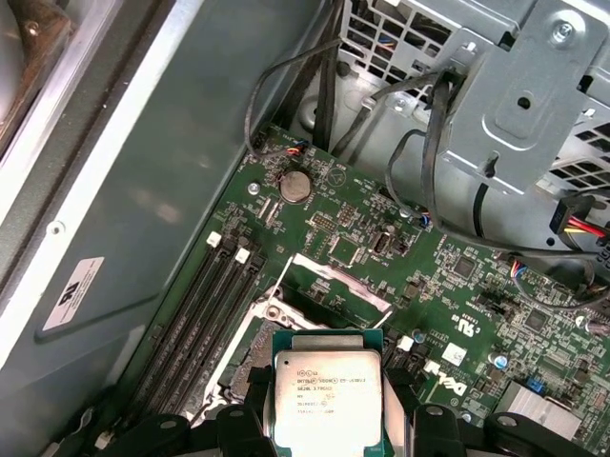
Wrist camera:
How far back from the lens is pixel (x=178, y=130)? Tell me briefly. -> 15.3 cm or so.
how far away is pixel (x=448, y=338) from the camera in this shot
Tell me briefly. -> About 24.7 cm from the camera.
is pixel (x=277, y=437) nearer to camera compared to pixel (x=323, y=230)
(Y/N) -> Y.
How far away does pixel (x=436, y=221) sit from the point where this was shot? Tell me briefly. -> About 22.2 cm from the camera.
